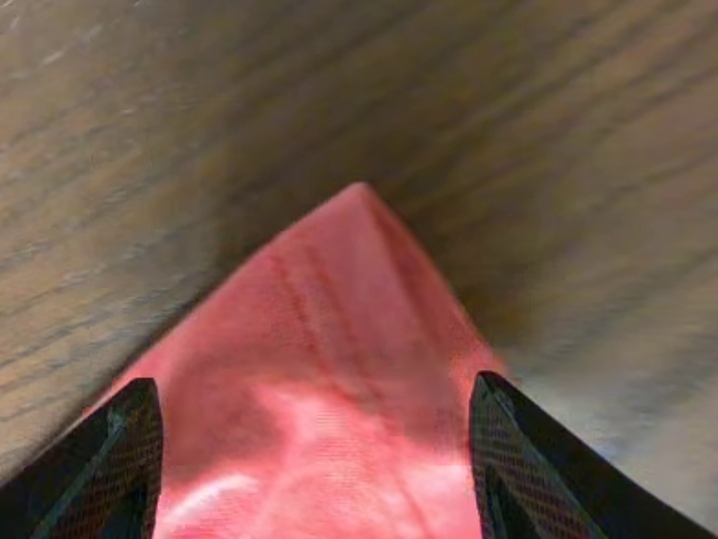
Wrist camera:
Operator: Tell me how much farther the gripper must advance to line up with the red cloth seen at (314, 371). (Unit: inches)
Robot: 0.8 inches
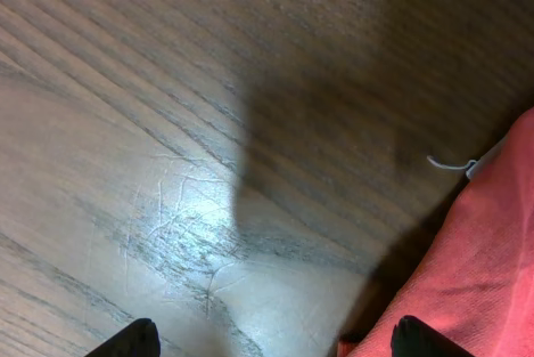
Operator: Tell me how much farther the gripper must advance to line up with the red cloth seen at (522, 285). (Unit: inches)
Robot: 1.4 inches
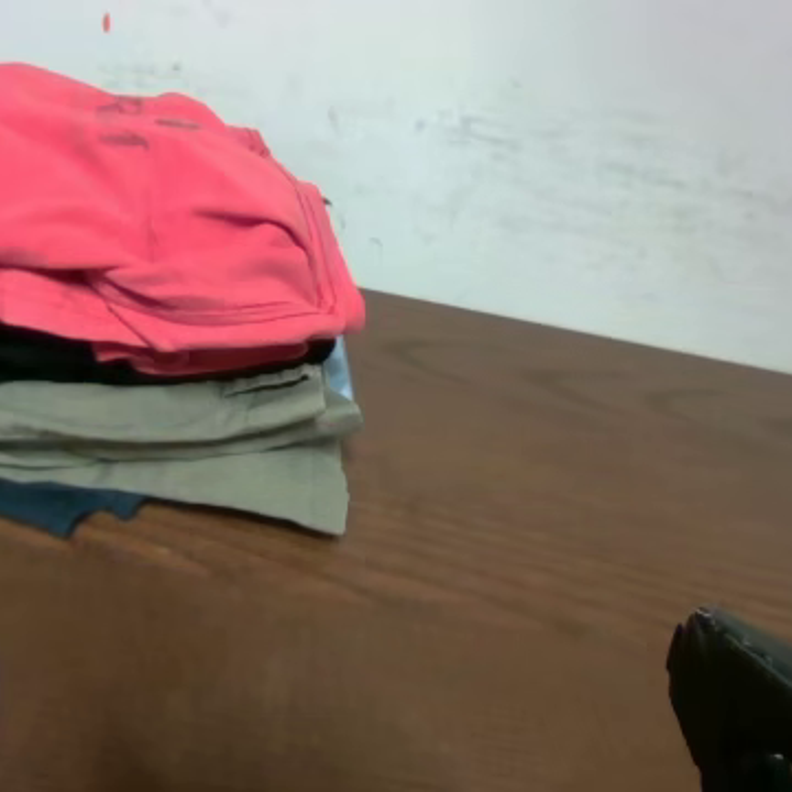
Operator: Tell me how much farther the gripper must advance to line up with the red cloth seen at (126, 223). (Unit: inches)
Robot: 9.2 inches
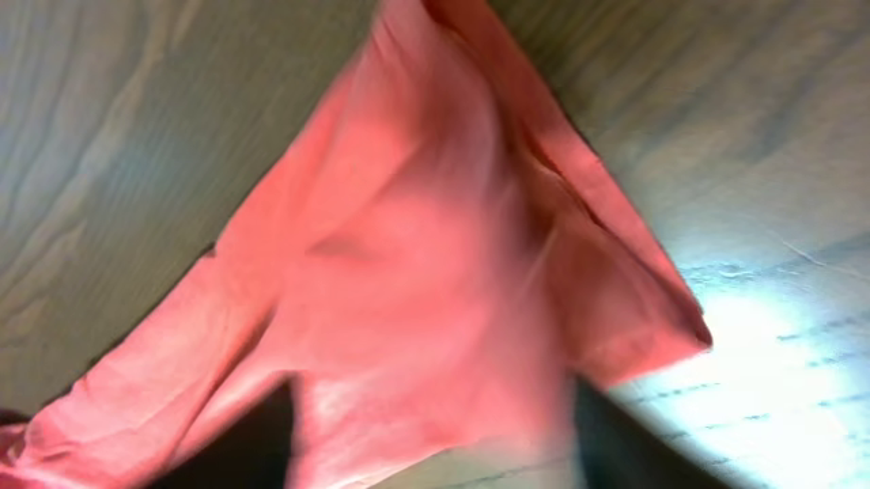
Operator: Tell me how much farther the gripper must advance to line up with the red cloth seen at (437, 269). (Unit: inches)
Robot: 3.4 inches
